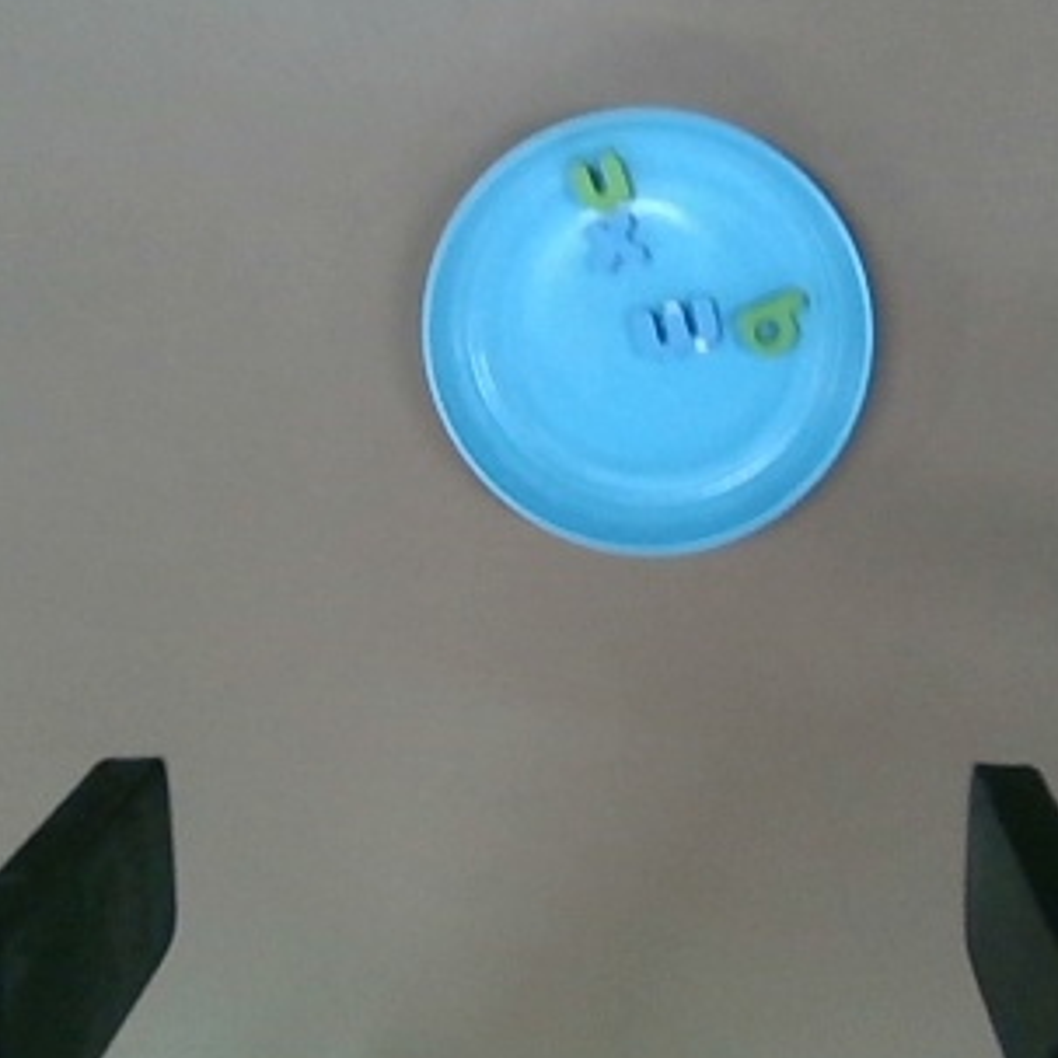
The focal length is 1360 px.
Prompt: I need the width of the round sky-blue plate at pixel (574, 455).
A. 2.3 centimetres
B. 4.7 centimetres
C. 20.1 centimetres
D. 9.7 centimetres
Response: C

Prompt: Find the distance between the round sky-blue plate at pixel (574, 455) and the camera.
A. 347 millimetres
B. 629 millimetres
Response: B

